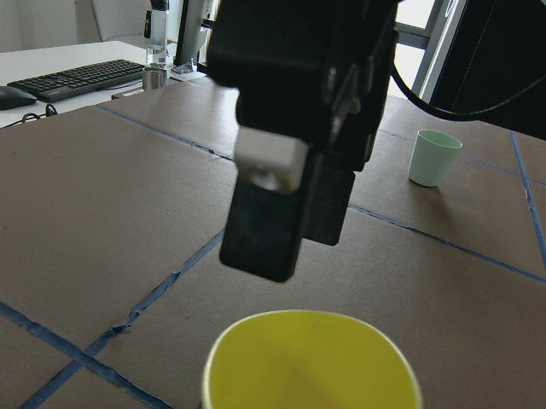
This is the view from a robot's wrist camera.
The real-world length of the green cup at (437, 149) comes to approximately ten centimetres.
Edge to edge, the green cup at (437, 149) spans seven centimetres.
